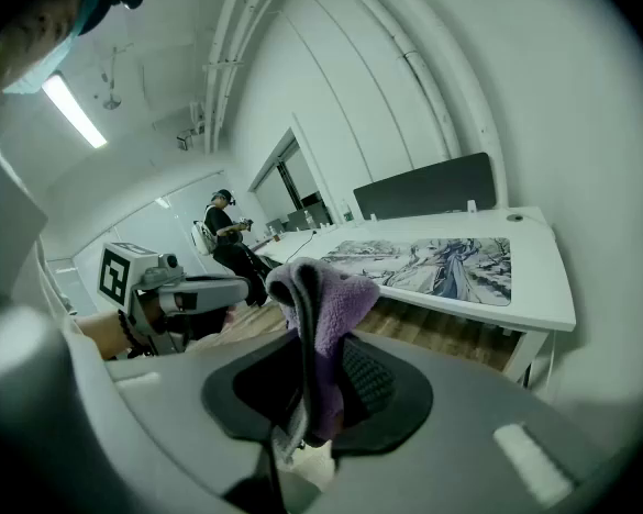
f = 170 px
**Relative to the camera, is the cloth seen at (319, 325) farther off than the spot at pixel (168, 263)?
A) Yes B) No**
B)

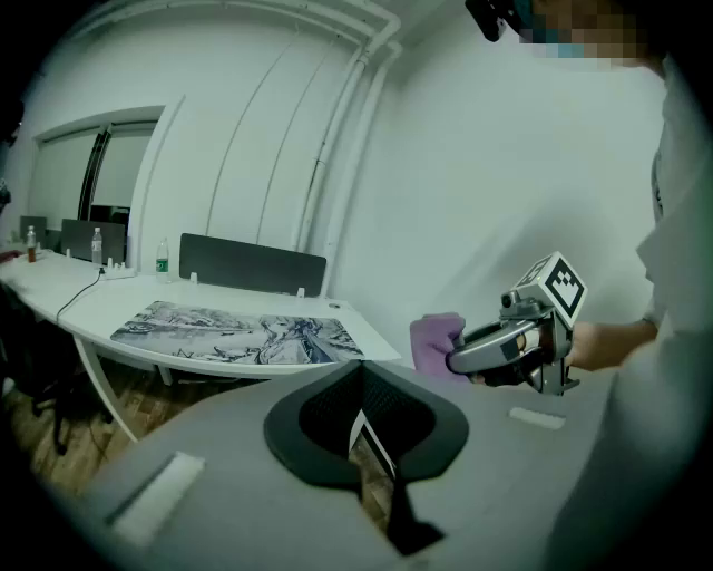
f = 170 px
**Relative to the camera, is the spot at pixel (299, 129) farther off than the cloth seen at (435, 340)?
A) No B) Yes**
B)

